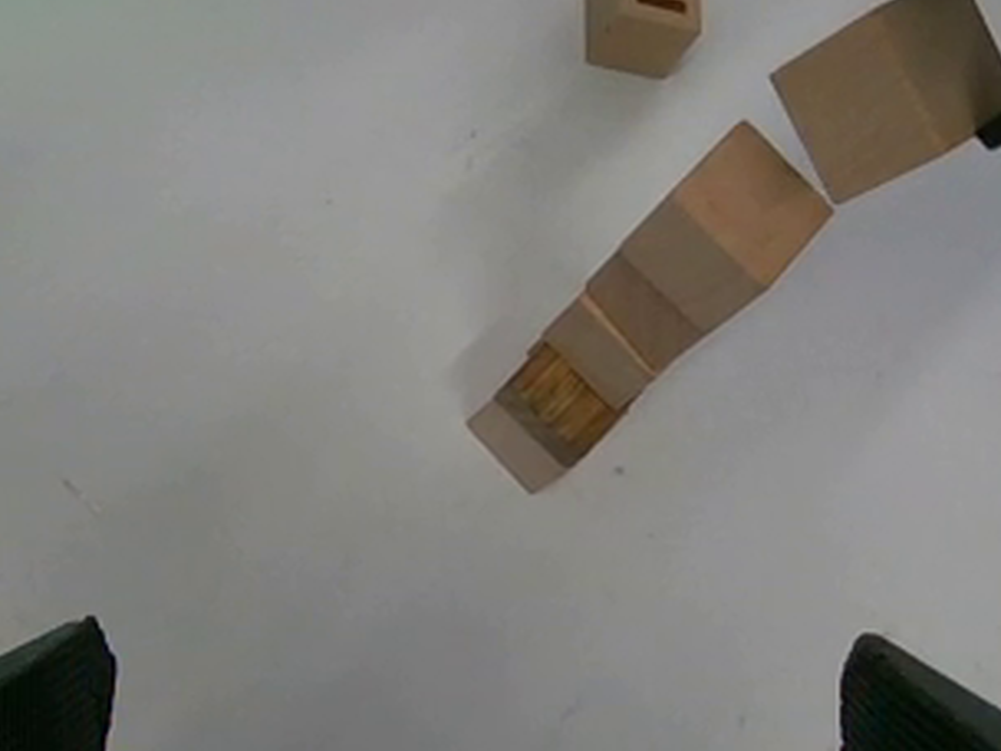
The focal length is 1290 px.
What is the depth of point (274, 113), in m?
0.40
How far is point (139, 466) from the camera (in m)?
0.36
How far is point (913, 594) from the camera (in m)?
0.43
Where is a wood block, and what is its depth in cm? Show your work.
Position in the image: (907, 80)
Edge pixels: (800, 136), (991, 40)
Apparent size = √((991 - 800)² + (136 - 40)²) = 214 px
Real size ≈ 4.0 cm
Depth = focal length × real size / apparent size = 1290 × 4.0 / 214 = 24.1 cm
